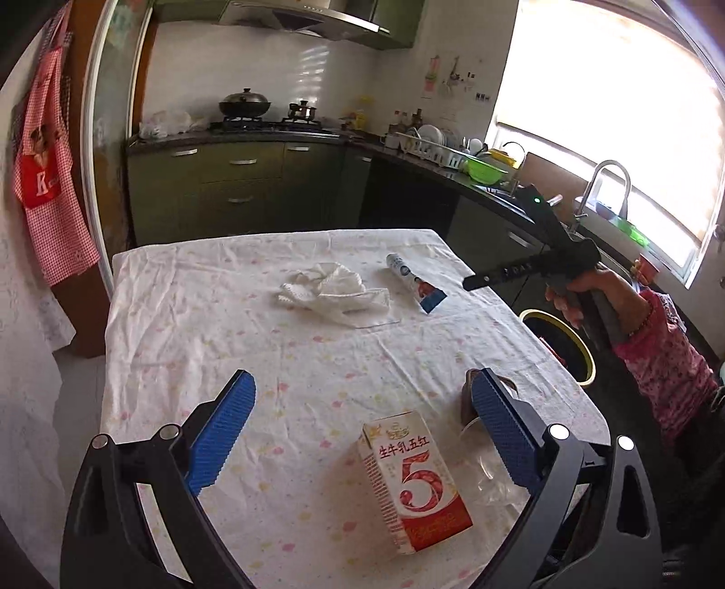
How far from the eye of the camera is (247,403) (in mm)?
101

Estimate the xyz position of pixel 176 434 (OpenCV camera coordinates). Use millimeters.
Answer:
(-54, 40, 62)

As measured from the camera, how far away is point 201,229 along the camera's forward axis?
1.336 metres

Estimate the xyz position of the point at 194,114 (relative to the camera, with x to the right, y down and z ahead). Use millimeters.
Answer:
(-1054, -1173, 1248)

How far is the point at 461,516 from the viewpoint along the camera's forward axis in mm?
145

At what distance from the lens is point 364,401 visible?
0.848 ft

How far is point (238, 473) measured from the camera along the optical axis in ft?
0.569

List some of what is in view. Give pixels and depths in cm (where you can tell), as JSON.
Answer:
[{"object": "crumpled white tissue", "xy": [335, 292], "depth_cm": 36.1}, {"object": "sink counter", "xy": [499, 190]}]

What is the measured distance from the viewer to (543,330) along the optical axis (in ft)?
1.882

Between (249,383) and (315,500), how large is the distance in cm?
13.8

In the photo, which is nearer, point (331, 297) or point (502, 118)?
point (331, 297)

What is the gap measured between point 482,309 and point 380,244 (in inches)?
8.61

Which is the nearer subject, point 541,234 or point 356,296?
point 356,296

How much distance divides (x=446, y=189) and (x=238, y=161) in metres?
1.044

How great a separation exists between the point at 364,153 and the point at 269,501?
5.183ft

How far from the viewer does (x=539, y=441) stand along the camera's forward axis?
62 millimetres

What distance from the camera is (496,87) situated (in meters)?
1.138

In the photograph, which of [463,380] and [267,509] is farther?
[463,380]
